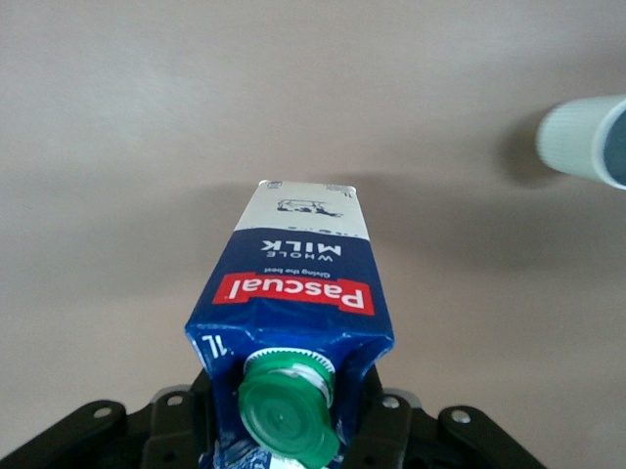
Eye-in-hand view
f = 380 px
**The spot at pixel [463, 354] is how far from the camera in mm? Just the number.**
495

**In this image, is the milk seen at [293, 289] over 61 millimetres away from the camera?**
yes

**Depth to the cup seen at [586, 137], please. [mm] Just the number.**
334

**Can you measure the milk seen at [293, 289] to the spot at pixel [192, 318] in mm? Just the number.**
38

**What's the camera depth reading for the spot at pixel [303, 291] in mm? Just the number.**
142

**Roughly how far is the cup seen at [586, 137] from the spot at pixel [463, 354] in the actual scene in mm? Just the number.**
295

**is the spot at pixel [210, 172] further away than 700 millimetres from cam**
no

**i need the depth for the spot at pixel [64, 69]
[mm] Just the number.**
391

